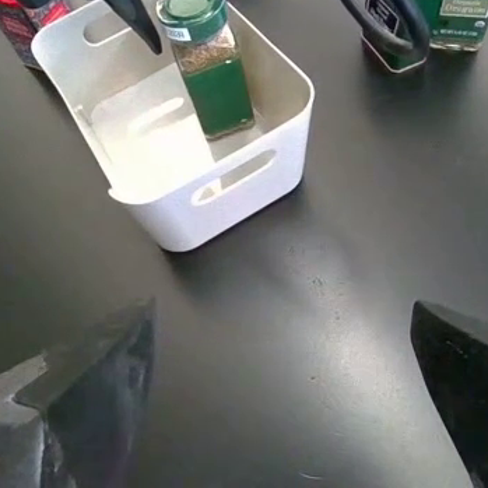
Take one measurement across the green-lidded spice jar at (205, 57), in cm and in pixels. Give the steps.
True size ≈ 4.3 cm
Opposite edges: (178, 67), (238, 47)
Size in pixels = √((238 − 178)² + (67 − 47)²) = 63 px
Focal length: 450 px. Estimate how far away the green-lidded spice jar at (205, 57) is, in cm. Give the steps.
Distance = focal length × true size ÷ size in pixels = 450 × 4.3 ÷ 63 = 30.7 cm
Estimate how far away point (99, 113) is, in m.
0.403
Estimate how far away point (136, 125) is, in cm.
39.0
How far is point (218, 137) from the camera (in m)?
0.369
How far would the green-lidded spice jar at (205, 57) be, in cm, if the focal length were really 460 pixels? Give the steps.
Distance = focal length × true size ÷ size in pixels = 460 × 4.3 ÷ 63 = 31.4 cm
